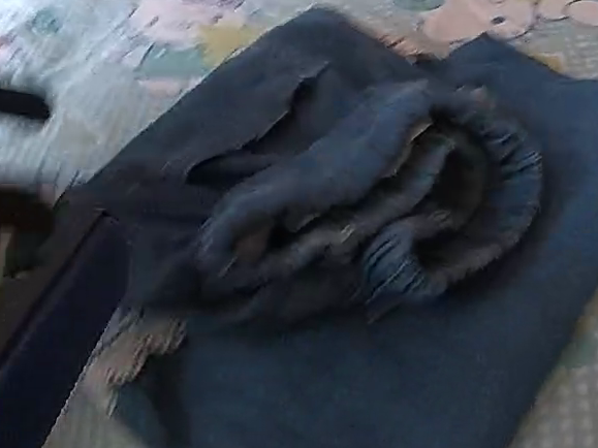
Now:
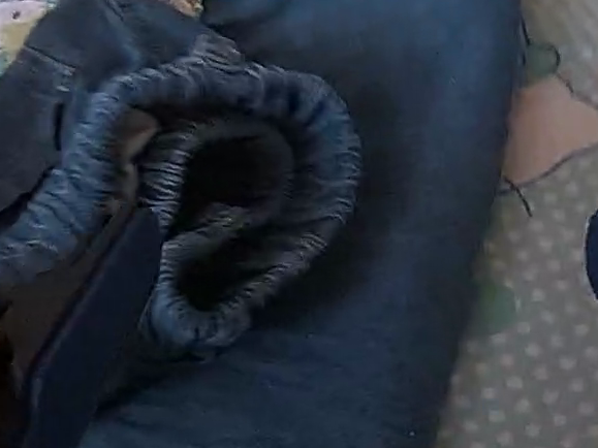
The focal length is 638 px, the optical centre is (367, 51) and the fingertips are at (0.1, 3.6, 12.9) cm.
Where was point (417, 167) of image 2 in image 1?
[554, 238]
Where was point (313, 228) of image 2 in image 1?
[487, 245]
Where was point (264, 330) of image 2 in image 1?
[427, 312]
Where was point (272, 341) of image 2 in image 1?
[422, 325]
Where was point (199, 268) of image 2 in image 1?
[420, 243]
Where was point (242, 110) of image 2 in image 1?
[481, 145]
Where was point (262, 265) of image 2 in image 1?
[449, 258]
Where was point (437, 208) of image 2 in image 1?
[562, 270]
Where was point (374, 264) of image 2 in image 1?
[508, 296]
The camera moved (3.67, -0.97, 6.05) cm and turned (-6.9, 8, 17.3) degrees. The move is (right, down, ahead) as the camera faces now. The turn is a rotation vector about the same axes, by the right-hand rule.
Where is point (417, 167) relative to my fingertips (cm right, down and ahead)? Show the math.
Same point in image 1: (554, 238)
Lens distortion: too large to triangulate
Depth by eye ≈ 16.7 cm
Right of the camera = (x - centre x) · depth / focal length = (417 - 367) · 16.7 / 638 = 1.3 cm
Down from the camera = (y - centre y) · depth / focal length = (167 - 51) · 16.7 / 638 = 3.0 cm
Offset = (right, down, depth) - fingertips = (1.3, 3.0, 16.7) - (0.1, 3.6, 12.9) = (1.2, -0.6, 3.8) cm
Between the fingers? no
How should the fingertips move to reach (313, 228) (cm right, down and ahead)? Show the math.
Same point in image 1: (487, 245)
Lens distortion: too large to triangulate
Depth by eye ≈ 15.5 cm
Right of the camera = (x - centre x) · depth / focal length = (313 - 367) · 15.5 / 638 = -1.3 cm
Down from the camera = (y - centre y) · depth / focal length = (228 - 51) · 15.5 / 638 = 4.3 cm
Offset = (right, down, depth) - fingertips = (-1.3, 4.3, 15.5) - (0.1, 3.6, 12.9) = (-1.4, 0.7, 2.6) cm
Between the fingers? no
